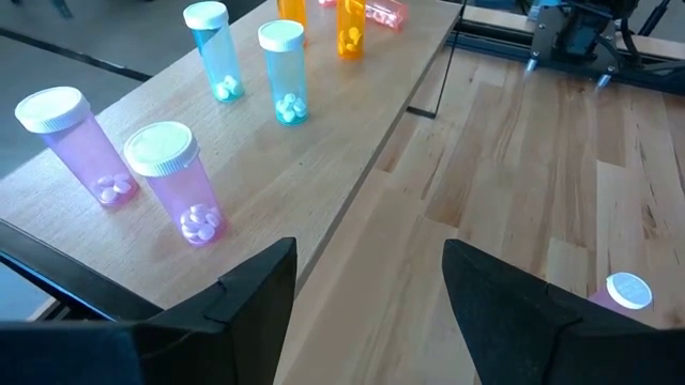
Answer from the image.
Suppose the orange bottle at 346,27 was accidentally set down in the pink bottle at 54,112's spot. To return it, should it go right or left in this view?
right

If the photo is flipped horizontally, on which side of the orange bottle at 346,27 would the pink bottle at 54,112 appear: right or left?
right

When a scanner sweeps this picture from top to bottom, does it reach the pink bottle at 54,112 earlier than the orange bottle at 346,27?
no

